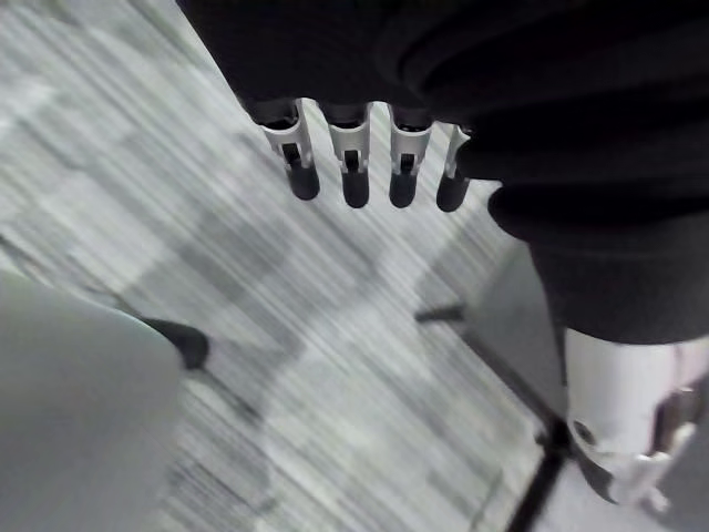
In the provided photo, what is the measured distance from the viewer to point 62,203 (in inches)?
19.67

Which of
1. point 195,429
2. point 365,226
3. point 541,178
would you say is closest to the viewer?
point 541,178

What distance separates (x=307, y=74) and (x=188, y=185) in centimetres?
56.8

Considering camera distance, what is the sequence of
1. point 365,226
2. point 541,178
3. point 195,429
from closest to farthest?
point 541,178
point 195,429
point 365,226

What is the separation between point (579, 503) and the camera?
0.611m

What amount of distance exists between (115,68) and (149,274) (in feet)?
1.096

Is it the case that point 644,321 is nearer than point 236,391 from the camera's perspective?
Yes

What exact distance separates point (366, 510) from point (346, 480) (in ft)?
0.214

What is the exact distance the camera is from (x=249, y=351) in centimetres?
56.6

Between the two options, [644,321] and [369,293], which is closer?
[644,321]

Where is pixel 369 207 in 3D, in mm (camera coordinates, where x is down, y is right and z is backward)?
(-137, 11, -670)

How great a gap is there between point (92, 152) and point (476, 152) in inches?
25.53

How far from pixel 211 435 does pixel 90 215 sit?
1.268 ft

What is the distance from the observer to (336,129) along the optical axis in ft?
0.425

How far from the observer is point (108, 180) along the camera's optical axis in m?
0.521

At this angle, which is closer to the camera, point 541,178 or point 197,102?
point 541,178

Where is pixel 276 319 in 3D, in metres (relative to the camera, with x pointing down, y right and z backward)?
(0.076, -0.153, -0.585)

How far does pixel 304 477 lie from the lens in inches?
22.53

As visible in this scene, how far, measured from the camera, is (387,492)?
612 millimetres

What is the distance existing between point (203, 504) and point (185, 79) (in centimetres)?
69.3

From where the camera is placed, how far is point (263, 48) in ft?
0.236

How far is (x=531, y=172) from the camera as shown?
6.3 centimetres

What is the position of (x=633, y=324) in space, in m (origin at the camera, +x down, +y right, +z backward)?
(0.011, 0.060, -0.075)
